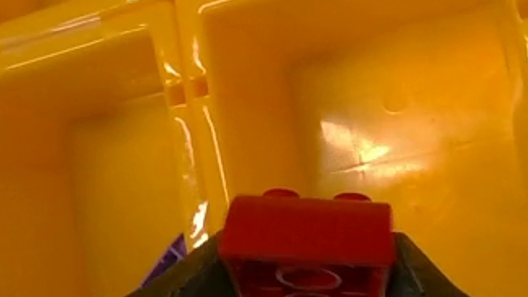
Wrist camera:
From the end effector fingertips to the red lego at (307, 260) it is 3.1 cm.
